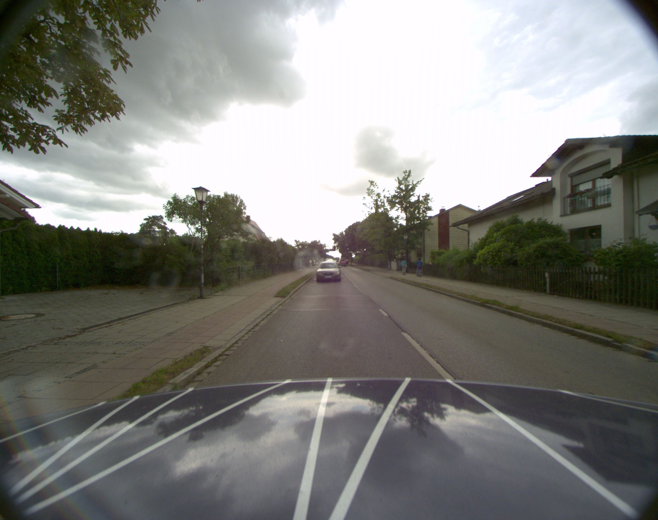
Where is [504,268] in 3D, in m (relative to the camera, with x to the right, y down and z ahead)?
(8.07, 0.27, 10.68)

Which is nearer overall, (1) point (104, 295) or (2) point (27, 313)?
(2) point (27, 313)

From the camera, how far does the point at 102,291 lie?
10453 mm

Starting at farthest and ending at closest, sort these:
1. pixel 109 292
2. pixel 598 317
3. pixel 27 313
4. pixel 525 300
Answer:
1. pixel 109 292
2. pixel 525 300
3. pixel 27 313
4. pixel 598 317

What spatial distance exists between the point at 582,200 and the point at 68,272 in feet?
79.5

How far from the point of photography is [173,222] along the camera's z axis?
1158 cm

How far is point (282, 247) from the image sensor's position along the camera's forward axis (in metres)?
26.2

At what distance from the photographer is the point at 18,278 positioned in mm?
8361

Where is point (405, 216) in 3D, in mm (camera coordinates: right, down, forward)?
(10603, -6453, 32775)

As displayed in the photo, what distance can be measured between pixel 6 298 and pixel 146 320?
6.52m

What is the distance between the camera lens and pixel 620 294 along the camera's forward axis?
627 centimetres

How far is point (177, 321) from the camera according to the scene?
6.10 metres

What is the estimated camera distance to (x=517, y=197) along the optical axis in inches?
729

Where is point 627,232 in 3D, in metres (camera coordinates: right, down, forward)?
(12.11, -1.23, 9.41)

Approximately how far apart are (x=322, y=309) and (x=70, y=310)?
24.4 feet

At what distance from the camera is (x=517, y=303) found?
771cm

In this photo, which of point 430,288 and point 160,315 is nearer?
point 160,315

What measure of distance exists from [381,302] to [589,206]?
38.3 feet

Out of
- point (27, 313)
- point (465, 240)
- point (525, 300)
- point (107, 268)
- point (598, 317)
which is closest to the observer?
point (598, 317)

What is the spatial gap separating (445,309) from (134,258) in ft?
47.3

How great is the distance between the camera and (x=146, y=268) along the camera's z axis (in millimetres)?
11646

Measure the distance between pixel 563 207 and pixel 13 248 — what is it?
2404cm

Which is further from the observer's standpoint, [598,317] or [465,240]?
[465,240]
